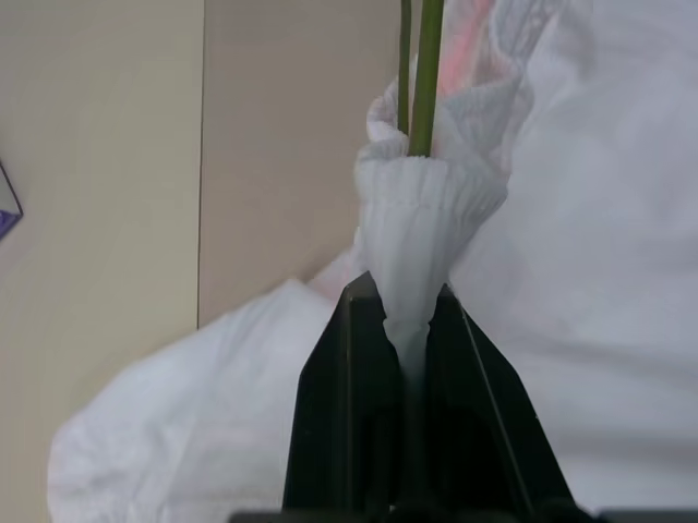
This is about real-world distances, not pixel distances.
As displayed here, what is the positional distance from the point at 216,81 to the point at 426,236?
293 mm

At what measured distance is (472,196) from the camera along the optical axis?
0.068 m

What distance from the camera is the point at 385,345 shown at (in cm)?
6.3

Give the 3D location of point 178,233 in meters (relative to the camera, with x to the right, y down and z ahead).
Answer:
(-0.115, -0.018, 0.284)

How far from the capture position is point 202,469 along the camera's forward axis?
0.227 metres

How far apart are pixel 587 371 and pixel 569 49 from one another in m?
0.159

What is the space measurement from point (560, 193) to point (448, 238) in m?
0.161

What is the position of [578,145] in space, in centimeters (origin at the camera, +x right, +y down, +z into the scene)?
(10.9, -5.6, 20.4)

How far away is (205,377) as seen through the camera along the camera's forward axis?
0.778 feet

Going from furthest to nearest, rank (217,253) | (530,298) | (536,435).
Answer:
(217,253) → (530,298) → (536,435)

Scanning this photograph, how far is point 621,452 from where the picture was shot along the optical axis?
176mm

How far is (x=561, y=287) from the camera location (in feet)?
0.634

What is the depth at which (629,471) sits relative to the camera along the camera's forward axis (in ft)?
0.569

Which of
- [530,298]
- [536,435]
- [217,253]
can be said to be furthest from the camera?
[217,253]

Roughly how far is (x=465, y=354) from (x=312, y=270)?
0.179 meters

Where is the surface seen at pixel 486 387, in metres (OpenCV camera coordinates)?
(0.019, 0.018, 0.061)

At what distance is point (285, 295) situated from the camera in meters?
0.235

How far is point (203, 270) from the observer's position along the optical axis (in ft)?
0.867

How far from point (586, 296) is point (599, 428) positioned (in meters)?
0.056

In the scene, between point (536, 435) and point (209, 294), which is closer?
point (536, 435)

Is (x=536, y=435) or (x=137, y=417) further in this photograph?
(x=137, y=417)

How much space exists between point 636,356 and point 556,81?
0.137m

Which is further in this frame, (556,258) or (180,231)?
(180,231)
